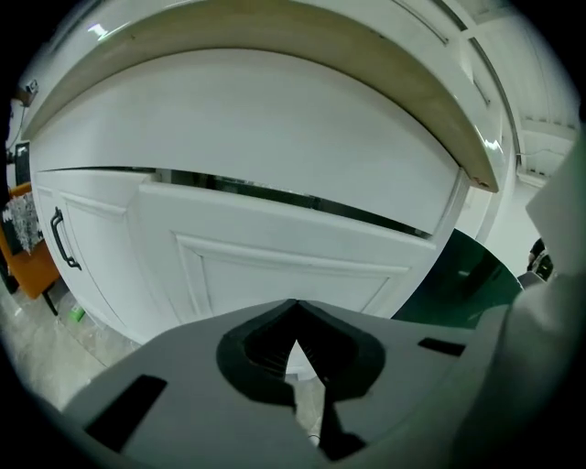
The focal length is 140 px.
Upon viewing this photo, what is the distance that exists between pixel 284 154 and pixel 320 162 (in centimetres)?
3.2

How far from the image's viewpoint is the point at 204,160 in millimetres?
82

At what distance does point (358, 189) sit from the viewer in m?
0.100

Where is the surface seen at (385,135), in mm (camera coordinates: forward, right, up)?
(97, 85, 90)

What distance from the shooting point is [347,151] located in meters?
0.103

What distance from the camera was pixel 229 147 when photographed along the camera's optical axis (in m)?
0.091

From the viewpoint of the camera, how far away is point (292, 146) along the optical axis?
99mm

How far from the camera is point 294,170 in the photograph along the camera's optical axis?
0.301 feet

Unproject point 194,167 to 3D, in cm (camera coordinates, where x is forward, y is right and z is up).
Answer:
(8.3, -7.2, 4.8)

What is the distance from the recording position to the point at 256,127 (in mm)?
94

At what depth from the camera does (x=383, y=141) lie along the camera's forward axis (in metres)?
0.099

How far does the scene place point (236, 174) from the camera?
0.348ft

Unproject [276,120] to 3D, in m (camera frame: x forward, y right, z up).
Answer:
(0.092, -0.012, 0.090)
